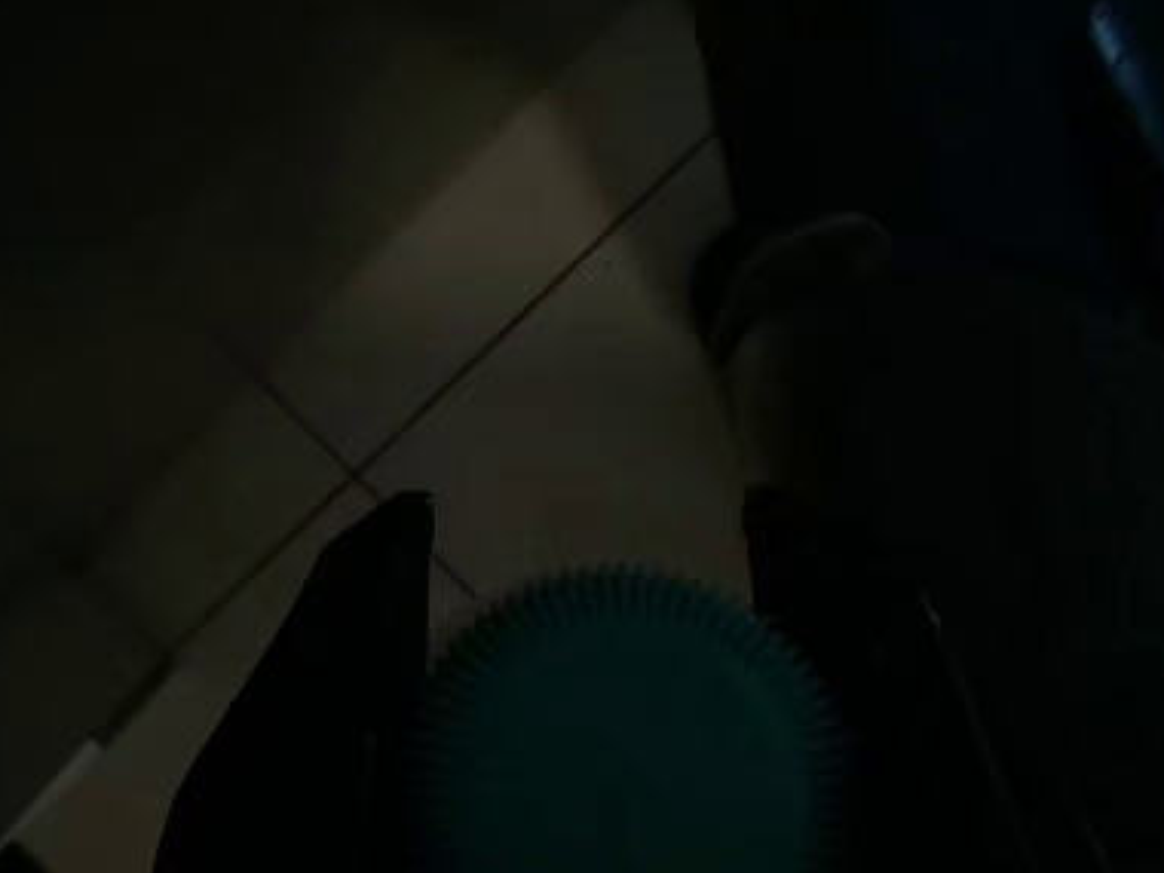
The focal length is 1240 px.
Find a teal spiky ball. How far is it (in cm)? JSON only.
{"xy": [626, 736], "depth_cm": 7.7}
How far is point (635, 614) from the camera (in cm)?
8.1
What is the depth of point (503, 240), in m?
0.629
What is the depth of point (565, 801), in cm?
7.6
